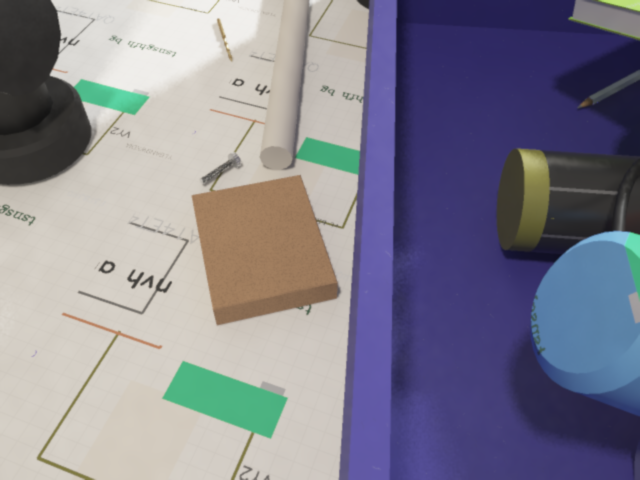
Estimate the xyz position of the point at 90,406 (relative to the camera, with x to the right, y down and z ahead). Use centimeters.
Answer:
(-13.3, 9.7, 35.2)

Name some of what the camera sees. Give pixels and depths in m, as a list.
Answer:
- box (262, 249): 0.397 m

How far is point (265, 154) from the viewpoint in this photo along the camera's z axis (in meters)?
0.46

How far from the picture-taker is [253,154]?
18.90 inches

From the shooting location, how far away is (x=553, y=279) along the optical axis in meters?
0.25

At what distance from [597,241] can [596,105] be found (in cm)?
32.8

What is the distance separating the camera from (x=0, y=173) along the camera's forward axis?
1.452 feet

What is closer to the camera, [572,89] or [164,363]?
[164,363]

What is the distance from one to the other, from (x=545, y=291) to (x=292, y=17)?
395 millimetres

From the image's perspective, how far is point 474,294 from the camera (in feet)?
1.31

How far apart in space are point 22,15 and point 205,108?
160mm

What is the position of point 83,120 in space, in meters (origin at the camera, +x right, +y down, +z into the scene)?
(-0.183, -0.092, 0.469)

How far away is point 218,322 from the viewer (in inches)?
15.04

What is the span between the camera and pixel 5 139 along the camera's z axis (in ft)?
1.44

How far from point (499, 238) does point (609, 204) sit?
0.08 meters

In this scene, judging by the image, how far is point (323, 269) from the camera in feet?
1.27

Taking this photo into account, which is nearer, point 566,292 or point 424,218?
point 566,292

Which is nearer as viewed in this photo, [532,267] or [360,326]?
[360,326]
